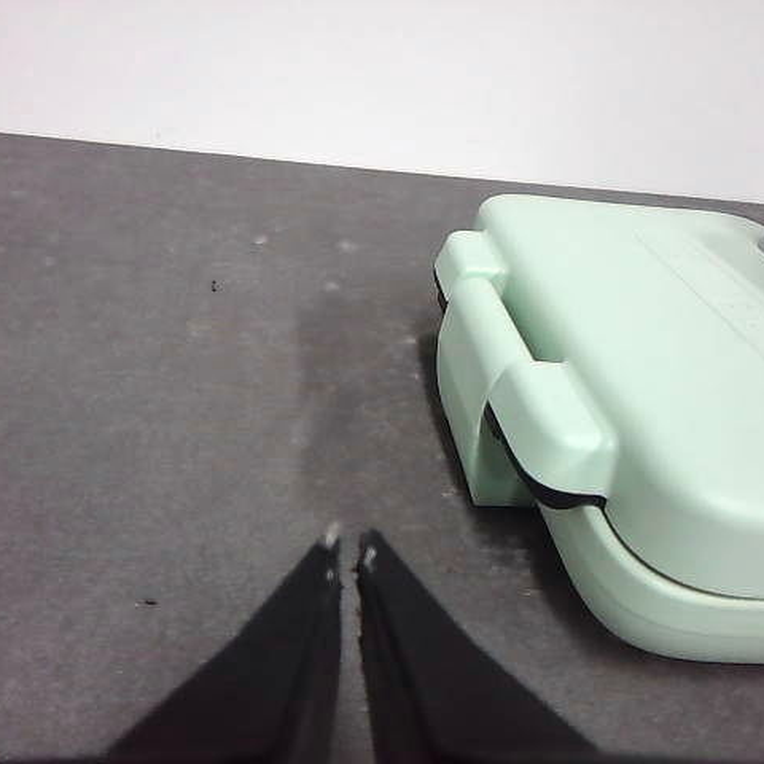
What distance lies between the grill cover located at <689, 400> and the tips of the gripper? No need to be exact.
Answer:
around 6in
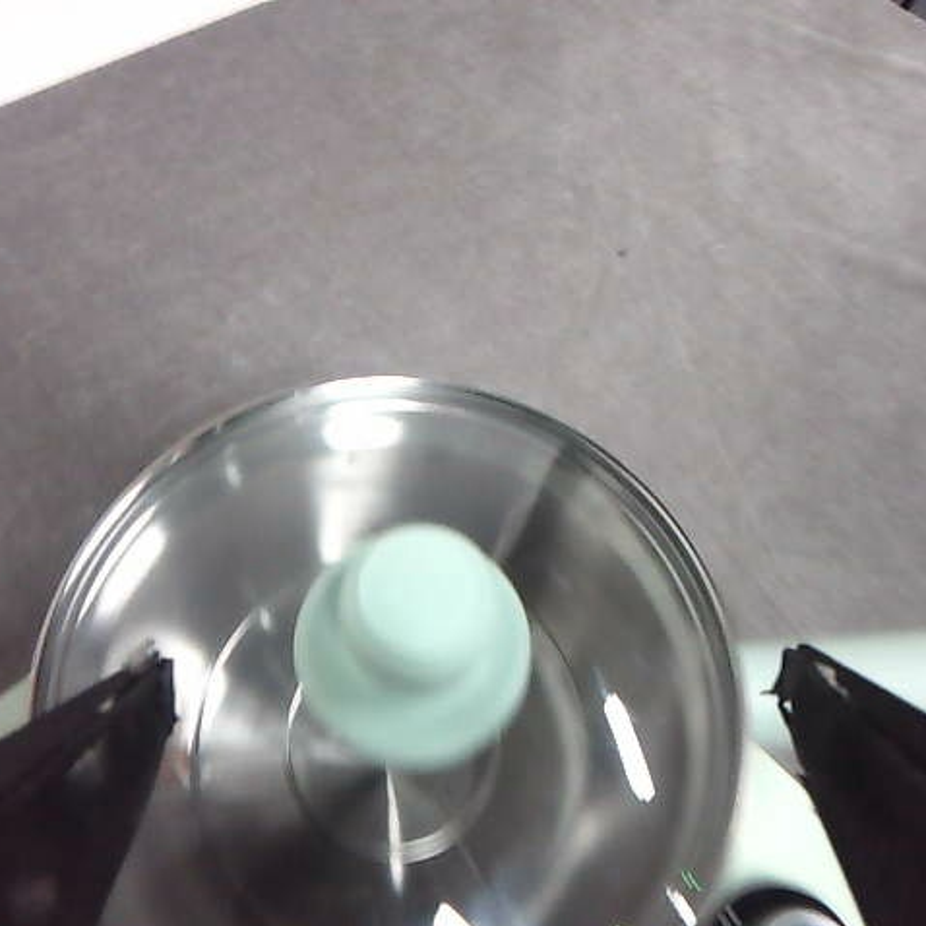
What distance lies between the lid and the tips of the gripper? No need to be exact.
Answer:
around 4in
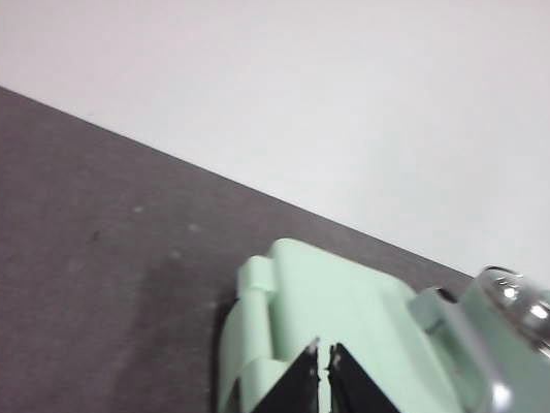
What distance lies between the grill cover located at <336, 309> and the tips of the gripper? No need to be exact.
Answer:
around 10in
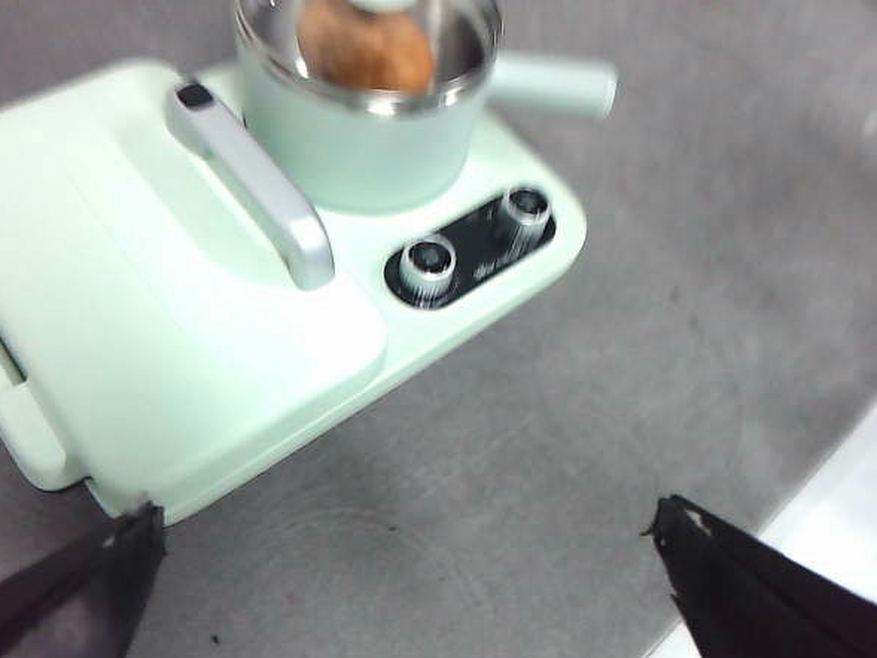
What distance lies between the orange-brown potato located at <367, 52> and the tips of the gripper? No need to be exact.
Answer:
around 13in
